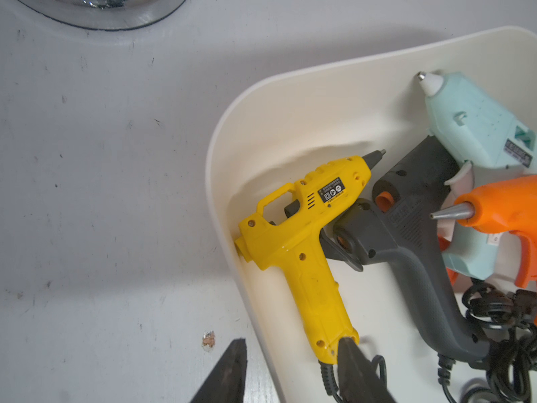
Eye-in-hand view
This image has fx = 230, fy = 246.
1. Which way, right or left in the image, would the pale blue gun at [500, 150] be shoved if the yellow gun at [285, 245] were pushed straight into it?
right
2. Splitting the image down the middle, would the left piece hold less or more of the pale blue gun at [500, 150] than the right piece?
less
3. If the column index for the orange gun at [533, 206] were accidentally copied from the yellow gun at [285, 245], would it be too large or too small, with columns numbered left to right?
too small
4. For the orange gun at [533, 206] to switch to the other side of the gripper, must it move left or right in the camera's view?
left
